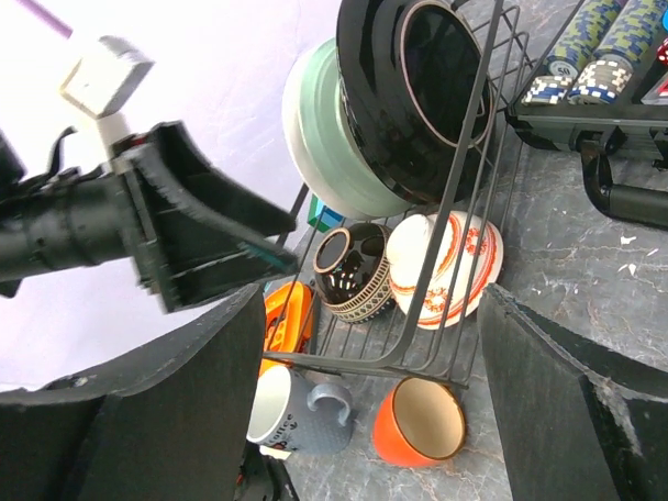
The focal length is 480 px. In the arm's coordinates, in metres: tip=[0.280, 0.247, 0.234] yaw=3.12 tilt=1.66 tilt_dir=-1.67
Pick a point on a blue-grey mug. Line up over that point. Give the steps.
Blue-grey mug: at (299, 418)
Going straight down, the gripper lands at: (649, 478)
Offset right in the image ≈ -0.238 m
Offset up in the image ≈ 0.088 m
Image right, in the arm's axes = (cos(yaw), sin(yaw)) = (cos(3.12), sin(3.12)) = (-1.000, 0.022)
Image up, in the arm's axes = (-sin(yaw), cos(yaw)) = (-0.022, -1.000)
Move = offset right * image right + offset up * image up = -0.238 * (-1.000, 0.022) + 0.088 * (-0.022, -1.000) = (0.236, -0.093) m
Goal = tip + move = (0.280, 0.247) + (0.236, -0.093) = (0.516, 0.154) m
Distance to move = sqrt(0.236^2 + (-0.093)^2) = 0.254 m
Already lined up (within 0.02 m)? 0.254 >= 0.02, so no
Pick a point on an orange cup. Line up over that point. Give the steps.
Orange cup: at (419, 430)
Going straight down, the gripper lands at: (649, 478)
Offset right in the image ≈ -0.131 m
Offset up in the image ≈ 0.054 m
Image right, in the arm's axes = (cos(yaw), sin(yaw)) = (cos(3.12), sin(3.12)) = (-1.000, 0.022)
Image up, in the arm's axes = (-sin(yaw), cos(yaw)) = (-0.022, -1.000)
Move = offset right * image right + offset up * image up = -0.131 * (-1.000, 0.022) + 0.054 * (-0.022, -1.000) = (0.130, -0.057) m
Goal = tip + move = (0.280, 0.247) + (0.130, -0.057) = (0.410, 0.190) m
Distance to move = sqrt(0.130^2 + (-0.057)^2) = 0.142 m
Already lined up (within 0.02 m)? 0.142 >= 0.02, so no
